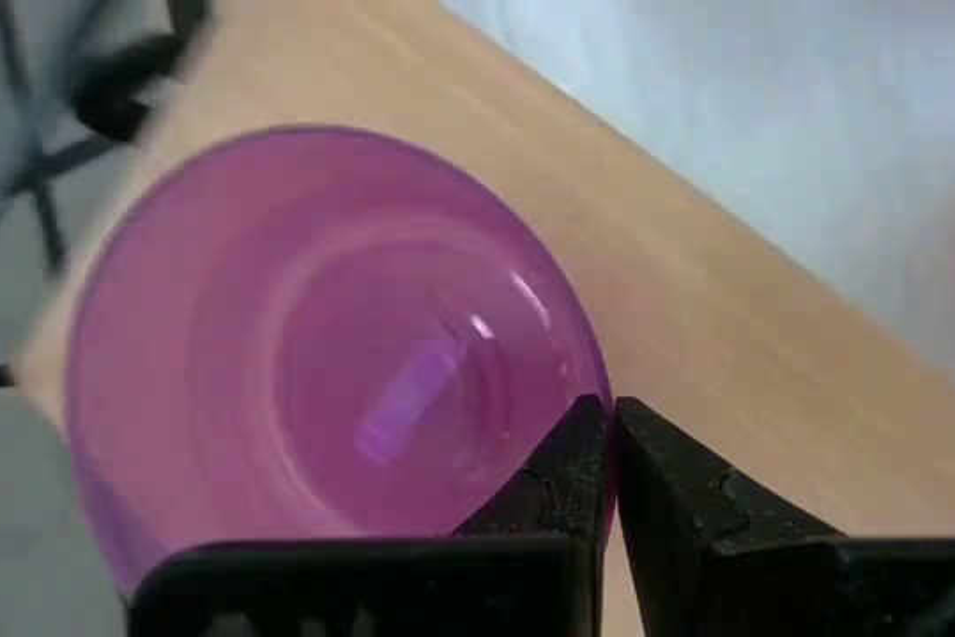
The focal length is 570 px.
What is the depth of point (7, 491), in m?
1.53
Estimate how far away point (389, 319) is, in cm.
13.2
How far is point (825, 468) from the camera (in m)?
0.14
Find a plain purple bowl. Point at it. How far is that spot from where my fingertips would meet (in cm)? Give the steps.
Where the fingertips would meet: at (609, 423), depth ≈ 11.0 cm
Plain purple bowl: at (333, 360), depth ≈ 13.4 cm
Forward = object depth - fingertip depth = 13.4 - 11.0 = 2.4 cm
Right of the fingertips ≈ -6.3 cm
Down from the fingertips ≈ -1.0 cm
Distance = √(forward² + right² + down²) = √(2.4² + (-6.3)² + (-1.0)²) = 6.8 cm
